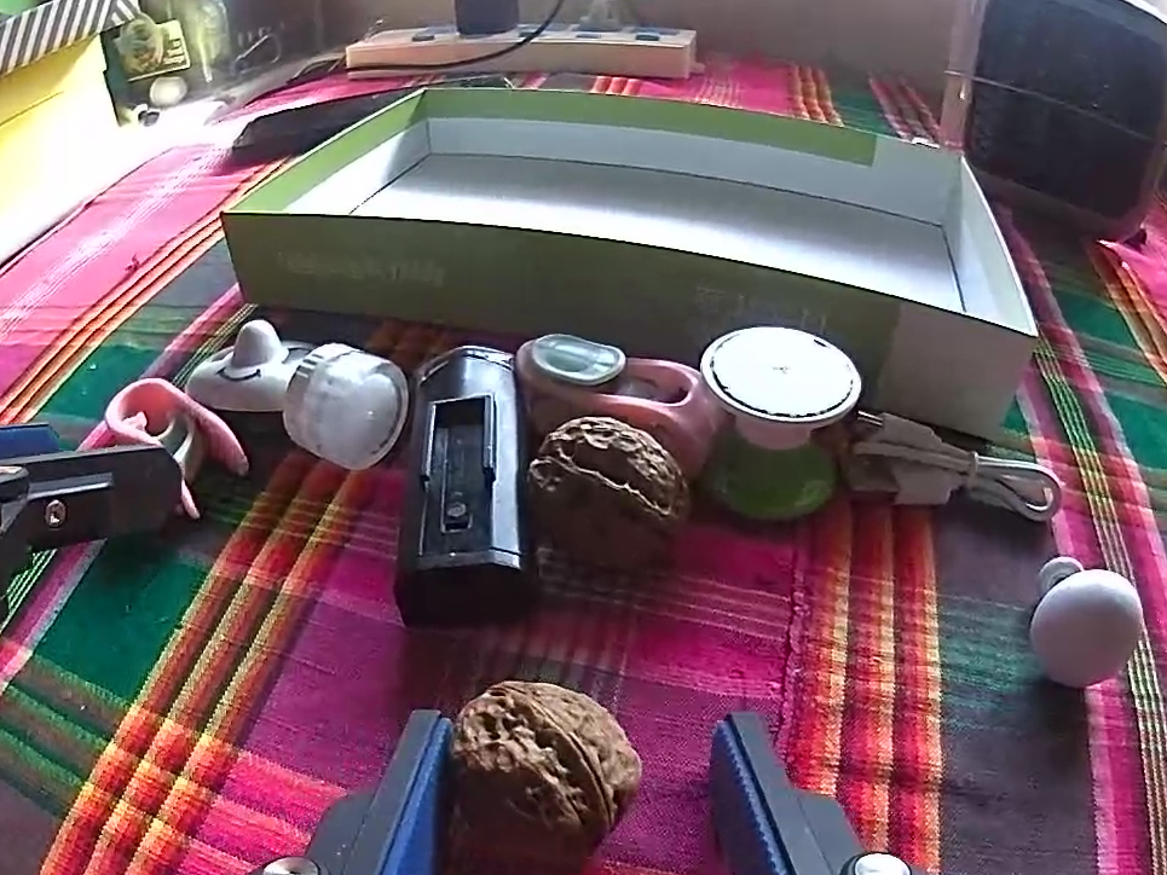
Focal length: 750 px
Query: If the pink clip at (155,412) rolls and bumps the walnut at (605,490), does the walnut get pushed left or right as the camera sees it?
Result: right
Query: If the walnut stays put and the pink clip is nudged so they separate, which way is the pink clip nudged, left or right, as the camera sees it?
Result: left
